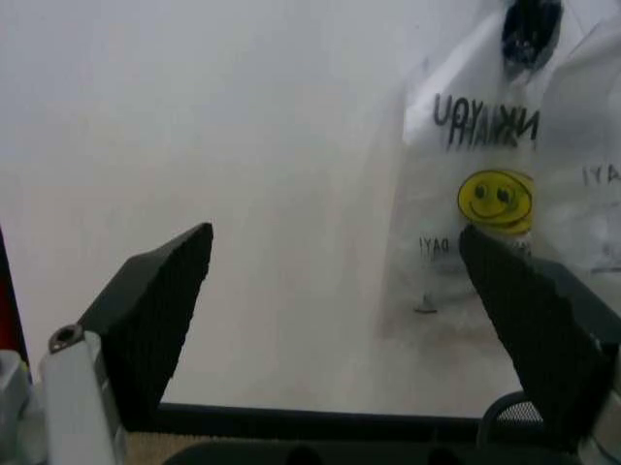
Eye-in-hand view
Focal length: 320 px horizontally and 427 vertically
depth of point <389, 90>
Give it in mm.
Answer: 461mm
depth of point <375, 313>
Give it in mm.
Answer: 540mm
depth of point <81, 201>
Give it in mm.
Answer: 502mm
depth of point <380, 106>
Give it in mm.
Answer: 466mm
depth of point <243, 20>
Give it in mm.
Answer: 441mm
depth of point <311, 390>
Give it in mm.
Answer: 579mm
